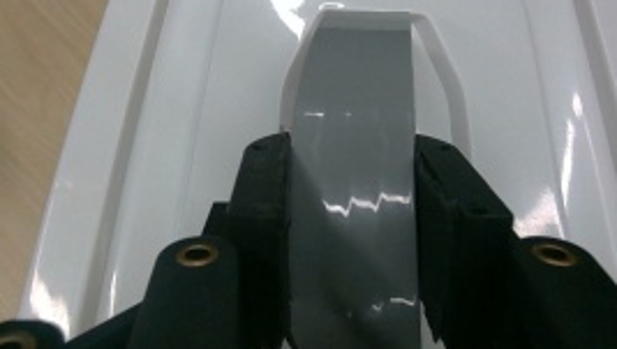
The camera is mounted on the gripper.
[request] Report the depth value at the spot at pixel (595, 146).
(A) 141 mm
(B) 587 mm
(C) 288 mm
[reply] A
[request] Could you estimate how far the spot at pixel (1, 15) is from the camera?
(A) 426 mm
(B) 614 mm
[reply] A
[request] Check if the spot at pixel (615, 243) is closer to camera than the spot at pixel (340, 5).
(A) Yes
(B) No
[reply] A
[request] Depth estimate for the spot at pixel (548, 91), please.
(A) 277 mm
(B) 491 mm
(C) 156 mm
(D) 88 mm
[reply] C
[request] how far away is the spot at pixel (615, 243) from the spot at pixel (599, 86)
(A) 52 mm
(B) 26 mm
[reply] A
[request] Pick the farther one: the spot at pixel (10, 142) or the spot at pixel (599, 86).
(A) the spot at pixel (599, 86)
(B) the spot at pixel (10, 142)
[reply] B
